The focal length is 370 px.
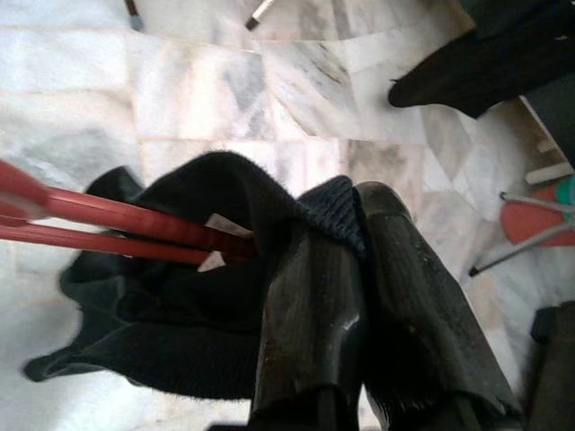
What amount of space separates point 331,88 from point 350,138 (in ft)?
0.544

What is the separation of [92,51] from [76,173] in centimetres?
28.5

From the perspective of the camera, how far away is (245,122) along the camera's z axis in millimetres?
945

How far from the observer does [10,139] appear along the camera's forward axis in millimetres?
691

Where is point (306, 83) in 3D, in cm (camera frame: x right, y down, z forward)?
(5.3, -37.9, 107.2)

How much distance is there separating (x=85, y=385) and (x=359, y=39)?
1.228m

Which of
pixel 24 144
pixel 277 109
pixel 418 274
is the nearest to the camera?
pixel 418 274

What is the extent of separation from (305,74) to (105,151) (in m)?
0.603

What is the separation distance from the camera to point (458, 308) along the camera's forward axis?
0.202 feet

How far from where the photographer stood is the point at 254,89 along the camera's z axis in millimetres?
978

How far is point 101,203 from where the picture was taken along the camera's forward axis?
115 millimetres

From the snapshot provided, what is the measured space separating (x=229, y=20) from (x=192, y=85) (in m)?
0.242

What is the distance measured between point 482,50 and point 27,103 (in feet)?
3.466

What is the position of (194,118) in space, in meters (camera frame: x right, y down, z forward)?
(-0.227, -0.229, 0.879)

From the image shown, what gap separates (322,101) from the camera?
1086 mm

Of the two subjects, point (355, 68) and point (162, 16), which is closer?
point (162, 16)

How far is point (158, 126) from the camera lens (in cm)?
83.4

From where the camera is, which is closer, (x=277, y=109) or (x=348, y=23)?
(x=277, y=109)

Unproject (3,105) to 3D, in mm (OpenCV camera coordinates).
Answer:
(-548, -206, 697)

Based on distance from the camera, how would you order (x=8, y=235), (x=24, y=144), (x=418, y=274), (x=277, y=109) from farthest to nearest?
(x=277, y=109) → (x=24, y=144) → (x=8, y=235) → (x=418, y=274)

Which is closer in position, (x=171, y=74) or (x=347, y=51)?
(x=171, y=74)

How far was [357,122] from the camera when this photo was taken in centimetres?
114.0

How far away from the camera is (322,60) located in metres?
1.125
